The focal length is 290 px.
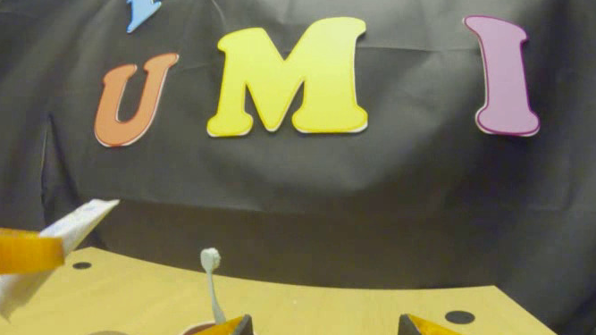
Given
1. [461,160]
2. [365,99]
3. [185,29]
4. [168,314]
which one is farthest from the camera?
[185,29]

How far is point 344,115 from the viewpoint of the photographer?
53.9 cm

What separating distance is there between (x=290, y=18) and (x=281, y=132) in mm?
331

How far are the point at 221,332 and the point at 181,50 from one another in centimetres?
78.0

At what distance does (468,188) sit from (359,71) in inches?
13.22

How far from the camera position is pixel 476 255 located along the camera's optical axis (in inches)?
18.41

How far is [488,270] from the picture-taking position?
1.513 ft

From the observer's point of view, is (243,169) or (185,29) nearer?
(243,169)

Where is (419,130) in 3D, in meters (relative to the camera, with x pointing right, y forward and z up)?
(0.221, 0.491, 0.081)

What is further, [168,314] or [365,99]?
[365,99]

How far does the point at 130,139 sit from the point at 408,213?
703 millimetres

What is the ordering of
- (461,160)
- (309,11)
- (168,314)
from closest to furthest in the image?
(168,314)
(461,160)
(309,11)

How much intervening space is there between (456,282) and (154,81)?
3.033 ft

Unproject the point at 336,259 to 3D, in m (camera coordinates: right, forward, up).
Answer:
(0.074, 0.537, -0.206)

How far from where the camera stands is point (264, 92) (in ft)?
1.946

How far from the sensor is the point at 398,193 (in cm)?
50.2

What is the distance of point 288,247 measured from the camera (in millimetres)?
557

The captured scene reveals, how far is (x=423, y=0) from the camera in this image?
523 millimetres

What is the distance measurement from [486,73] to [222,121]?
1.853 feet

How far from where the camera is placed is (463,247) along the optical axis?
18.71 inches

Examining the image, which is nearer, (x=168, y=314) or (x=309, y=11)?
(x=168, y=314)

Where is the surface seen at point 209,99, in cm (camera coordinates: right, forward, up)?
(-20.8, 63.2, 18.2)

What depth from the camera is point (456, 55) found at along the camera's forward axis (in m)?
0.474
